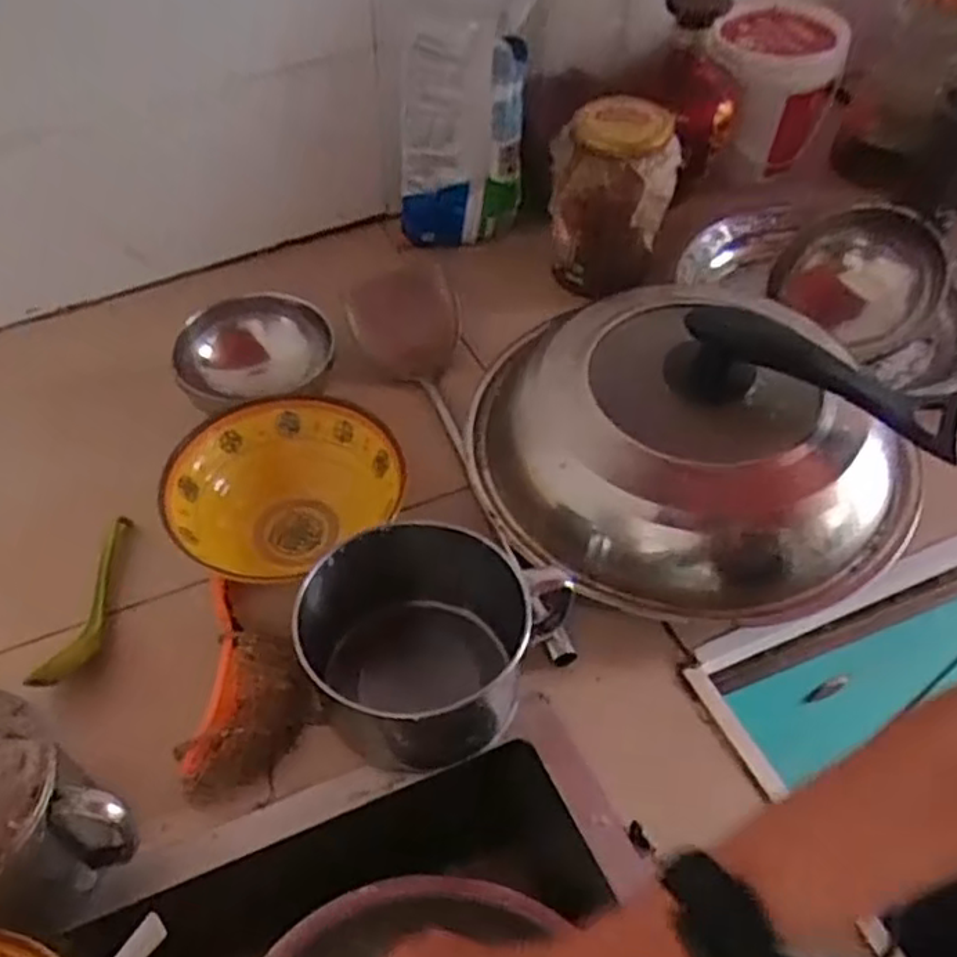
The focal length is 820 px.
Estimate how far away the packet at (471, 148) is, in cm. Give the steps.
Endpoints: (467, 21), (457, 247)
Actual size ≈ 20.6 cm
Size in the image = √((467 - 457)² + (247 - 21)²) = 226 px
Distance from the camera = focal length · actual size / size in the image = 820 · 20.6 / 226 = 74.7 cm
